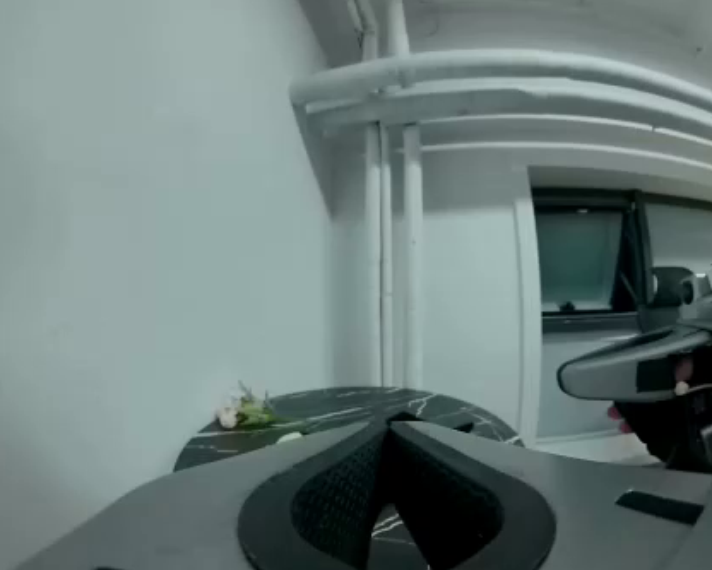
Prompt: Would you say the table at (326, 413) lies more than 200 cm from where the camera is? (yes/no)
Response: No.

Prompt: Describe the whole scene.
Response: A grey and black gripper reaches in from the bottom of the view toward a dark, white-veined table with a small bunch of flowers on it. Behind it are pale walls with white pipes running up and across. On the right, a dark-framed window or glass panel is visible, along with part of another grey device and a hand.

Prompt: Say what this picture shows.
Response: A gripper is held over a black marble-patterned table with flowers on it, in a pale room with exposed white pipes.

